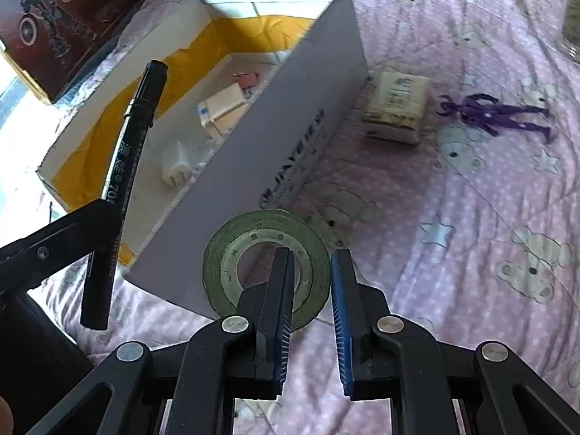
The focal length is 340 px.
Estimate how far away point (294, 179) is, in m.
0.298
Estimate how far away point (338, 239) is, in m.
0.280
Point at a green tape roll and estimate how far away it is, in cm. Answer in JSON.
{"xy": [278, 228], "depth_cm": 12.6}
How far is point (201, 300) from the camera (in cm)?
23.4
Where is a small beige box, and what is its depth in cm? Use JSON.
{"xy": [395, 110], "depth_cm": 30.8}
